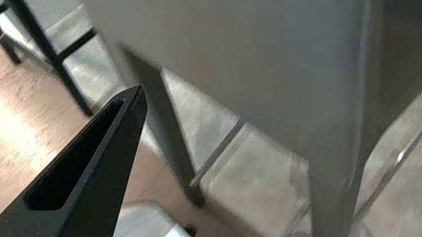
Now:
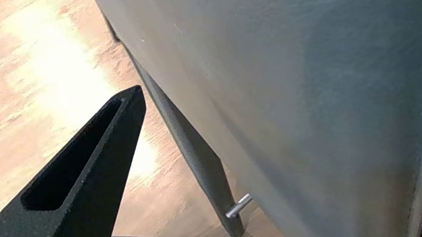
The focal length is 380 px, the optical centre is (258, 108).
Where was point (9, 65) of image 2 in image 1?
out of view
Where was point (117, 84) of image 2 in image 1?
[21, 110]
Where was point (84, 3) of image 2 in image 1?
out of view
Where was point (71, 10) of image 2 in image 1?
out of view
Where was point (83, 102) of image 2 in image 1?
out of view
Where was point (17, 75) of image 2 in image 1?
out of view
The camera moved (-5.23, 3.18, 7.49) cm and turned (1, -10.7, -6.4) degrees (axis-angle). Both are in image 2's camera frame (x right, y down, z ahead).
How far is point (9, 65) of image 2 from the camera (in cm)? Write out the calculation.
In image 1: out of view, so can't triangulate
Depth ≈ 133.0 cm
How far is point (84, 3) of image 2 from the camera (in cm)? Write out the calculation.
In image 1: out of view, so can't triangulate
Depth ≈ 150.7 cm
